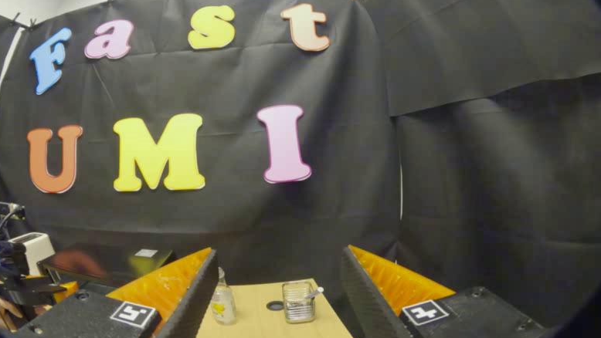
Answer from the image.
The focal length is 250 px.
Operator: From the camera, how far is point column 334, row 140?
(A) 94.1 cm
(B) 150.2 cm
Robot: (A)
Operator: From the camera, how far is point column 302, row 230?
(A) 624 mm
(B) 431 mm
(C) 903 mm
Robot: (C)
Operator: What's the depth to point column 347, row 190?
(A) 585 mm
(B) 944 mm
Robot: (B)
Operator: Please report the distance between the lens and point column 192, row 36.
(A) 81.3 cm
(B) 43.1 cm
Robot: (A)
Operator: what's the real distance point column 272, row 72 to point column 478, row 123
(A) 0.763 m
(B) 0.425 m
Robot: (A)
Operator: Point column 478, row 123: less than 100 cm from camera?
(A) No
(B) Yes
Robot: (B)
